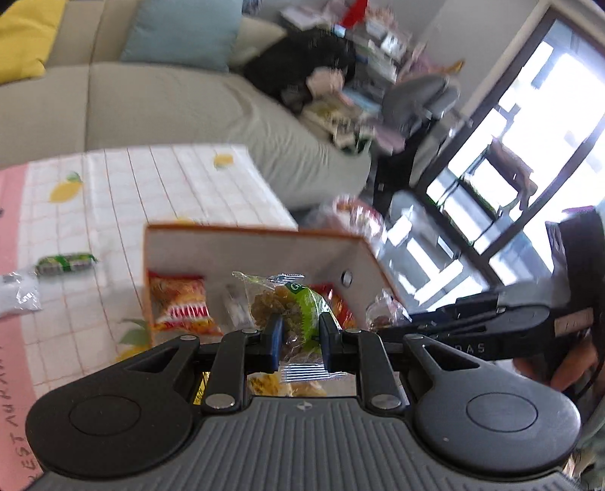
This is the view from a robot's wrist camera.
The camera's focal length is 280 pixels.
viewer distance to the surface at [175, 47] (cm)	73.7
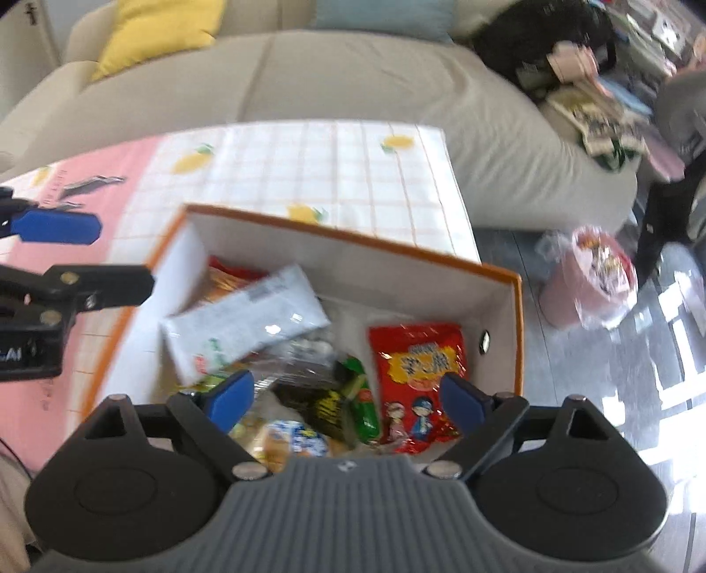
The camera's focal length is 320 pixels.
viewer distance to the surface at [195, 207] (cm)	25.6
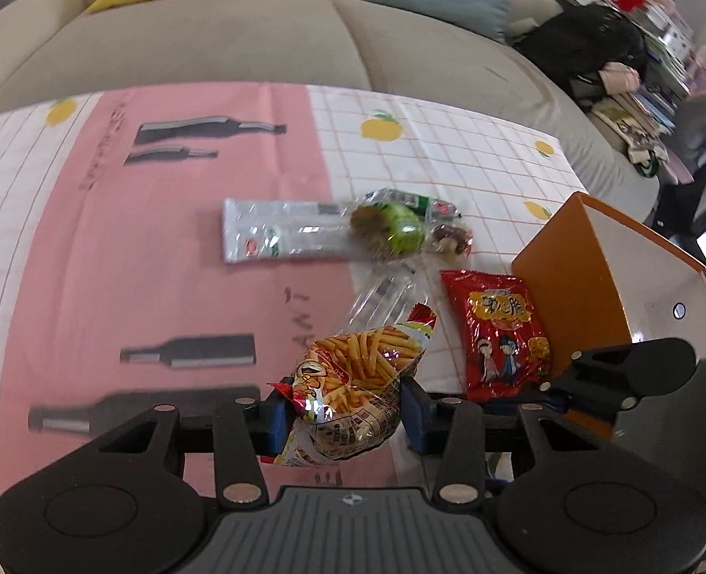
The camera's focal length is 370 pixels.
viewer distance to the surface at [504, 29] (cm)	88.5
